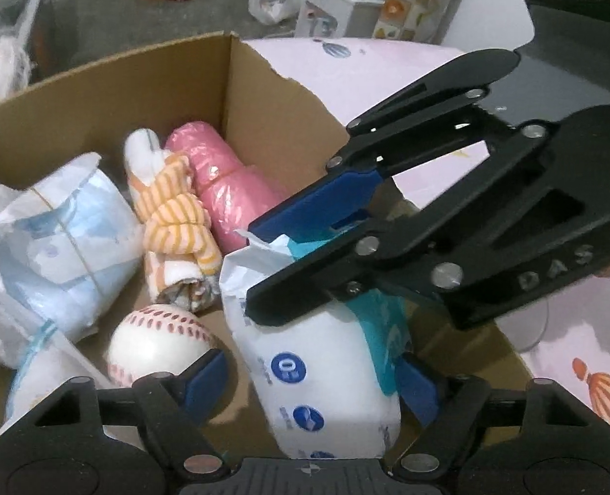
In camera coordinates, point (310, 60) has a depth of 41 cm.
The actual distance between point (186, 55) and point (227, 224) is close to 12 cm.
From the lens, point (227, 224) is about 22 cm away.
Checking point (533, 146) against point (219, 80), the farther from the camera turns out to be point (219, 80).
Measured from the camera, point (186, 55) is 21 cm away.
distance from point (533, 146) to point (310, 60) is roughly 38 cm
